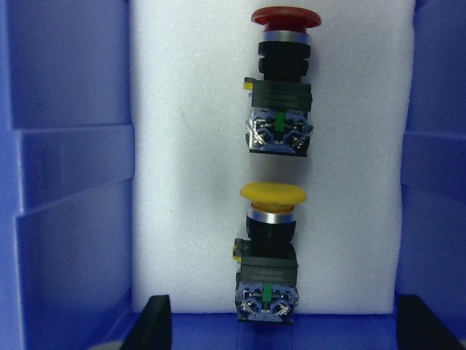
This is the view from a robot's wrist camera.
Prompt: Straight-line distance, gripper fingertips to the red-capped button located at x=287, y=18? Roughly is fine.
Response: approximately 14 centimeters

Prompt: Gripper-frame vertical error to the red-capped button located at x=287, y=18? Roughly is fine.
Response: 13 centimeters up

